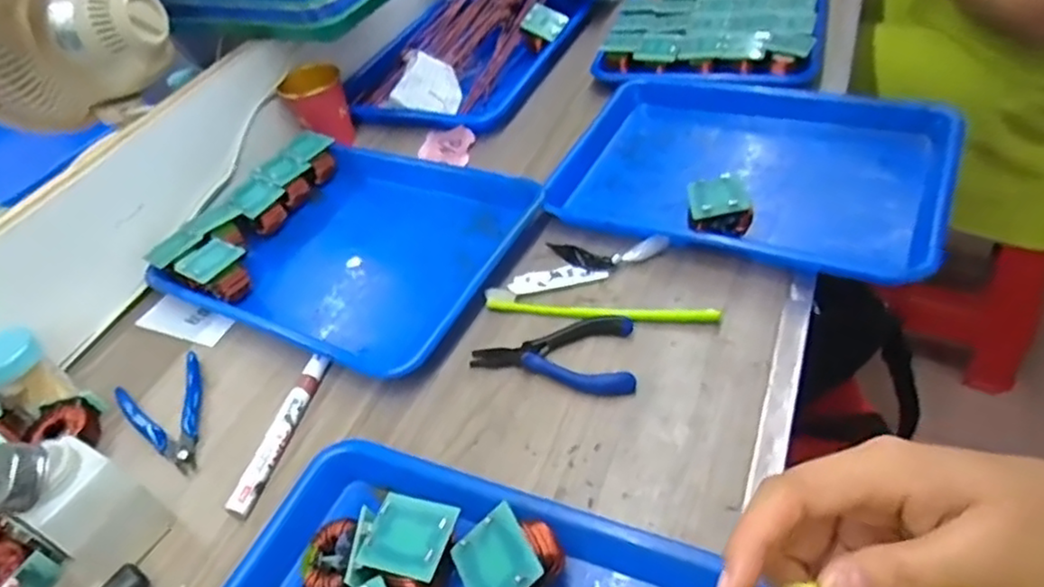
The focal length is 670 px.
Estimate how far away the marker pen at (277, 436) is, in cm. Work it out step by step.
Opposite edges: (324, 355), (233, 516)
True size across the view ≈ 13.5 cm
Size in the image = √((324 - 233)² + (516 - 355)²) = 185 px
Depth = focal length · true size / size in the image = 670 · 13.5 / 185 = 48.9 cm
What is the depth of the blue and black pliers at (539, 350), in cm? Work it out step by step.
Opposite edges: (469, 364), (633, 324)
True size across the view ≈ 12.6 cm
Size in the image = √((633 - 469)² + (364 - 324)²) = 169 px
Depth = focal length · true size / size in the image = 670 · 12.6 / 169 = 50.0 cm
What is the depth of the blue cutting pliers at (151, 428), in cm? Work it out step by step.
Opposite edges: (187, 353), (187, 473)
True size across the view ≈ 9.5 cm
Size in the image = 473 - 353 = 120 px
Depth = focal length · true size / size in the image = 670 · 9.5 / 120 = 53.0 cm
